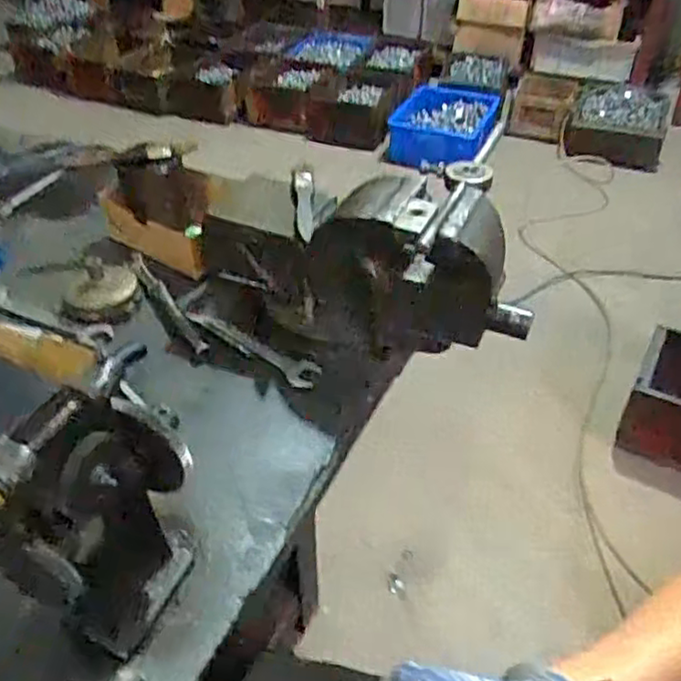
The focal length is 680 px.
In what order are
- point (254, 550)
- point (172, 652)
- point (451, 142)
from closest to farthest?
1. point (172, 652)
2. point (254, 550)
3. point (451, 142)

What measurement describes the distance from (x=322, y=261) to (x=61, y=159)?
587mm

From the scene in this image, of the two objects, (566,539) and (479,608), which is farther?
(566,539)

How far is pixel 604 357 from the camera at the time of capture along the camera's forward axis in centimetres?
181.9

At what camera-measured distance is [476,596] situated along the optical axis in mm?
1135

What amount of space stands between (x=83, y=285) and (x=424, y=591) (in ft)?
2.470

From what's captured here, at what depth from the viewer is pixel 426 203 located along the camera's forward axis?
62.0 cm

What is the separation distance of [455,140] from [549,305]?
878 mm

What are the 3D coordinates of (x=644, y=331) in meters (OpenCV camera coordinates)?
(0.834, -0.024, 1.876)

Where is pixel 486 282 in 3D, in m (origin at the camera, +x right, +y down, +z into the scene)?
(0.132, -0.052, 0.618)

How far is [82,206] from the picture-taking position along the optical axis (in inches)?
33.13

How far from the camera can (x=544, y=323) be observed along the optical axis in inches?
71.75

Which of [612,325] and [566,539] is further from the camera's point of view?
[612,325]

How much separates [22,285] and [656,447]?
45.41 inches

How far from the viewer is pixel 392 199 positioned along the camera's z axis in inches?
24.54

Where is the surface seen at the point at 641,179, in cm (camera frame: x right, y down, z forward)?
(105.1, -56.3, 238.6)

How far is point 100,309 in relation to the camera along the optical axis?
2.334 ft

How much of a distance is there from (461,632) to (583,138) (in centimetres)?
200.5

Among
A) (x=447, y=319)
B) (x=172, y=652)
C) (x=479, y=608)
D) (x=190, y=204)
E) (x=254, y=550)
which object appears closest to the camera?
(x=172, y=652)

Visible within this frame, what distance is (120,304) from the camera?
2.375ft

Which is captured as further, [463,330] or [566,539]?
[566,539]

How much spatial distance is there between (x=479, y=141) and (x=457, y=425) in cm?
125.0

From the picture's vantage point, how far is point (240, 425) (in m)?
0.601
